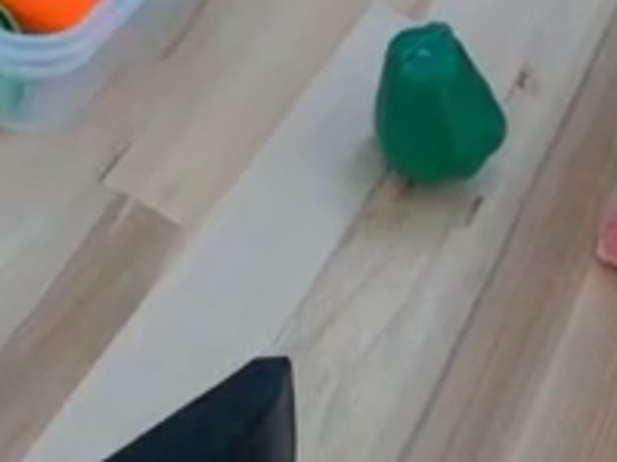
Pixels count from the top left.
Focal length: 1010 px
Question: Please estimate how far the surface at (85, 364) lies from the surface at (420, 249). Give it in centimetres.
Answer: 12.7 centimetres.

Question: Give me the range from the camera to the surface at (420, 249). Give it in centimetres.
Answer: 37.2 centimetres.

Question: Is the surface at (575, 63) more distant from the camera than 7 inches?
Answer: Yes.

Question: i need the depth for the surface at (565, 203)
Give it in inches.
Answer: 15.7 inches.

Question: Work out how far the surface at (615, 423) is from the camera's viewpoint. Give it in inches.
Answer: 13.7 inches.

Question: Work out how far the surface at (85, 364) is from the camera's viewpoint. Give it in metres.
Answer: 0.322 metres.

